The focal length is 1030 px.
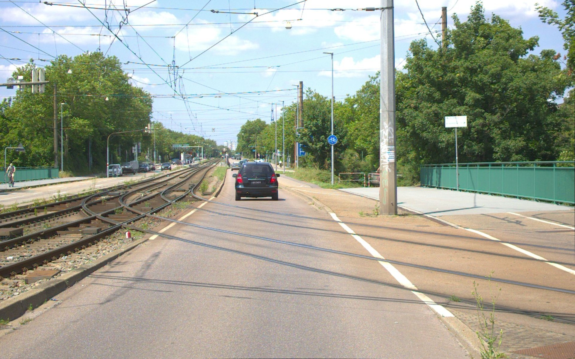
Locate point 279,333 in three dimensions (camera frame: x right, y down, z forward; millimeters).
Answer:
(-54, 1396, 9163)

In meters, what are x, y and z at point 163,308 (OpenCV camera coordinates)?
(-1.27, 1.38, 10.73)

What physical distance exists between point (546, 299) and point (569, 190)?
789 inches

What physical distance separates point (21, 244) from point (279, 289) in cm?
992

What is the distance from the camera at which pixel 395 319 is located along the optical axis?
1010 centimetres

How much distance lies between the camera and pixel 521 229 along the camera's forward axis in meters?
21.9

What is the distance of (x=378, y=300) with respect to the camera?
11.5 meters

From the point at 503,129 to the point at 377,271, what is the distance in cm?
4032

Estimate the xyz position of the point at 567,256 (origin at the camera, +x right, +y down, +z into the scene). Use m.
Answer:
(4.45, 1.27, 16.15)

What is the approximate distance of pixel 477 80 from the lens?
60045 millimetres

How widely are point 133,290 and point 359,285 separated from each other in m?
2.78

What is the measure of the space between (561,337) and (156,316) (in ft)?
12.7

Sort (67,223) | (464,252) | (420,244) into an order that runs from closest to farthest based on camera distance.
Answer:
(464,252)
(420,244)
(67,223)

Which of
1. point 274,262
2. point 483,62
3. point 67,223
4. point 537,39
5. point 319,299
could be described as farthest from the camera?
point 537,39

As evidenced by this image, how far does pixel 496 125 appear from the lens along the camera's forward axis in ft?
175

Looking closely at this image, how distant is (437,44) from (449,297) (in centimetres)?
4607

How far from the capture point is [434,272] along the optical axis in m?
14.2

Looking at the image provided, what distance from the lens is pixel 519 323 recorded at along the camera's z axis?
9866 mm

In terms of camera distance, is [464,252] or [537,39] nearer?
[464,252]

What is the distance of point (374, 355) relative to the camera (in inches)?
320

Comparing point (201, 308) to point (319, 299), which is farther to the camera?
point (319, 299)

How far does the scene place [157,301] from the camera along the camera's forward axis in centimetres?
1136

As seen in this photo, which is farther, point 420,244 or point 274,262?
point 420,244
